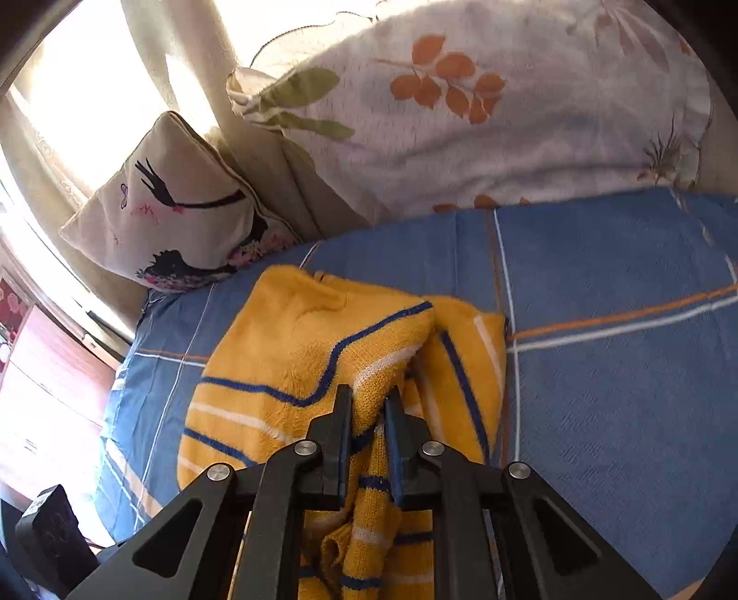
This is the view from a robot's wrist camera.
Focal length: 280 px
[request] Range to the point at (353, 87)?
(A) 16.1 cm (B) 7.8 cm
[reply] A
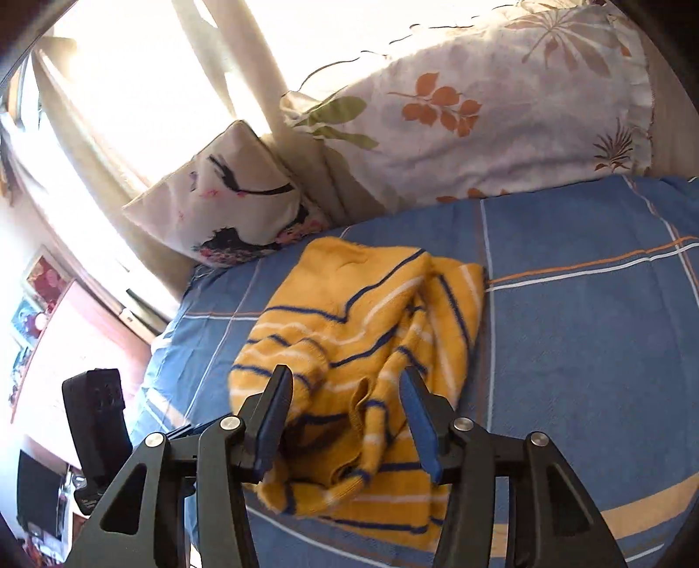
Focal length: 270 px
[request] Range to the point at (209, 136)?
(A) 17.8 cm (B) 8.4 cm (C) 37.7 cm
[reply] C
